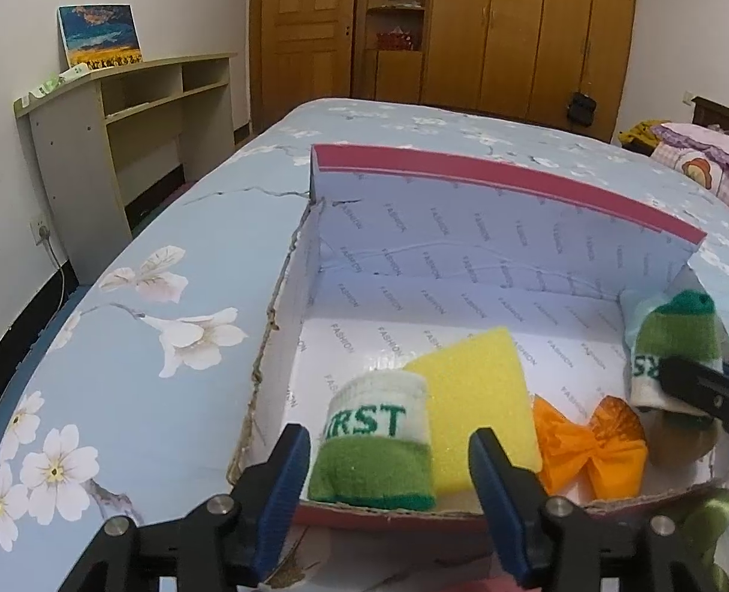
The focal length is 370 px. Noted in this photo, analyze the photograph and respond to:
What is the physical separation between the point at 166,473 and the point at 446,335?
0.170m

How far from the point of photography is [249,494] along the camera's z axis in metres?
0.076

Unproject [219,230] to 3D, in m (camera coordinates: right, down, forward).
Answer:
(-0.136, -0.064, 0.323)

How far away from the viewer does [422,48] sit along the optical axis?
225.2 centimetres

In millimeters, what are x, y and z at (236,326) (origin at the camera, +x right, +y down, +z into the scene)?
(-78, 17, 213)

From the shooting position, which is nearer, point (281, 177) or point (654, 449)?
point (654, 449)

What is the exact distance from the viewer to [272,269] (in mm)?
264

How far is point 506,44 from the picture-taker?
206.7 cm

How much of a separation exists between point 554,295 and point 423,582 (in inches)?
8.35

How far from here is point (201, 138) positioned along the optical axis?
1822 mm

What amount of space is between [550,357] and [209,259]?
260 millimetres

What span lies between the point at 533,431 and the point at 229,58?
83.83 inches

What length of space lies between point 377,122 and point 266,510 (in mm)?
840

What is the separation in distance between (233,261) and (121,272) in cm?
11.8

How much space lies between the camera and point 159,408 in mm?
168

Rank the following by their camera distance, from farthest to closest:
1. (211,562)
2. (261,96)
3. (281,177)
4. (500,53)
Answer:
(261,96), (500,53), (281,177), (211,562)

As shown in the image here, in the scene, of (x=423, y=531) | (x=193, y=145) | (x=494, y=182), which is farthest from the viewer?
(x=193, y=145)

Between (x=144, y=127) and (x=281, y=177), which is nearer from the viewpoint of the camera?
(x=281, y=177)

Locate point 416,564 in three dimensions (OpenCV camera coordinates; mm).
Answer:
(20, 109, 120)

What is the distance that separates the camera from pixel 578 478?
0.452ft

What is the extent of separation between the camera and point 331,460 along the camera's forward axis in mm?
119

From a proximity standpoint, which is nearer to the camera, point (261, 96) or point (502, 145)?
point (502, 145)

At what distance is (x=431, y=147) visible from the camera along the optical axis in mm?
602
